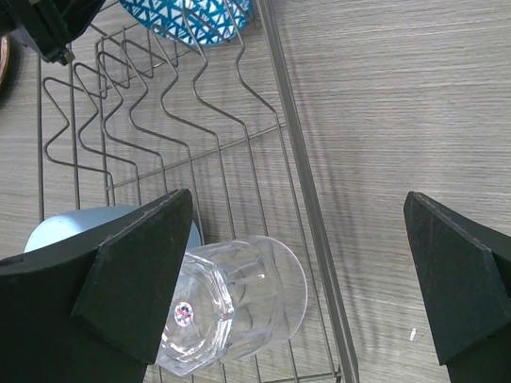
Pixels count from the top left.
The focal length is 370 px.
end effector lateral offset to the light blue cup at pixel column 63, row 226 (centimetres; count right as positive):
-14.8
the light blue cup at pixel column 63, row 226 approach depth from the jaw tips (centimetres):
3.1
